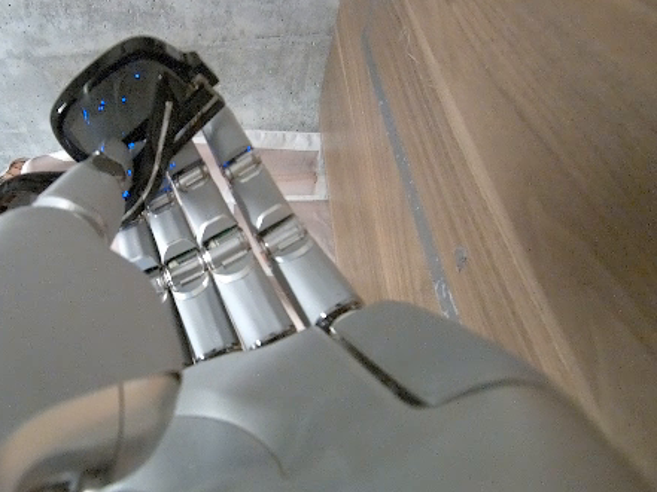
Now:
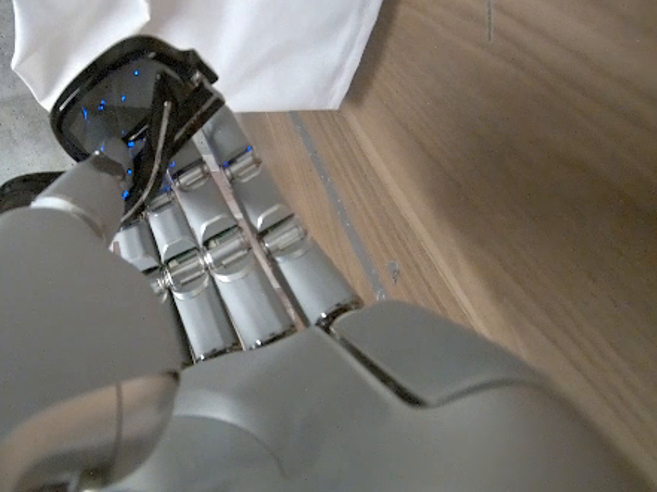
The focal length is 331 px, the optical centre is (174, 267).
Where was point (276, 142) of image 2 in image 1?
[352, 117]
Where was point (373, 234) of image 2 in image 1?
[443, 218]
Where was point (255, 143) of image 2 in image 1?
[330, 123]
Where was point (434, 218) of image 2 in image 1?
[519, 198]
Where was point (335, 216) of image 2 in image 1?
[404, 200]
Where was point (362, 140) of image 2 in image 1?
[451, 113]
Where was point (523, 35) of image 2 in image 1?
out of view
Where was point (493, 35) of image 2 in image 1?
out of view
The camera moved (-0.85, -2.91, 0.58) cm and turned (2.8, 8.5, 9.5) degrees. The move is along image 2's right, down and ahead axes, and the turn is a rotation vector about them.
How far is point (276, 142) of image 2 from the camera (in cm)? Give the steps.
Match in image 1: (352, 117)
Lens distortion: small, but non-square pixels can throw off triangulation
Estimated depth: about 57.8 cm
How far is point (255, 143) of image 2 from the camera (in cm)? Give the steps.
Match in image 1: (330, 123)
Lens distortion: small, but non-square pixels can throw off triangulation
Estimated depth: about 73.2 cm
